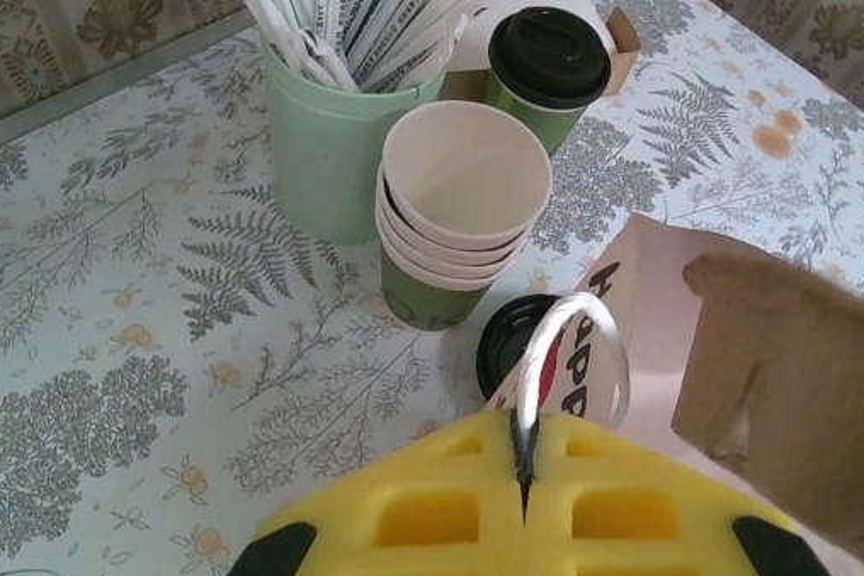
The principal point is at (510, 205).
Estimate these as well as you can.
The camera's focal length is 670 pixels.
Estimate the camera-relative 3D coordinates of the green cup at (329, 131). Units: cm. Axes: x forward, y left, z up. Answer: [37.5, 10.3, 4.1]
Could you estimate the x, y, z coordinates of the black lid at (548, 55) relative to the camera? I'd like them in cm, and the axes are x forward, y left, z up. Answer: [45.5, -2.6, 10.3]
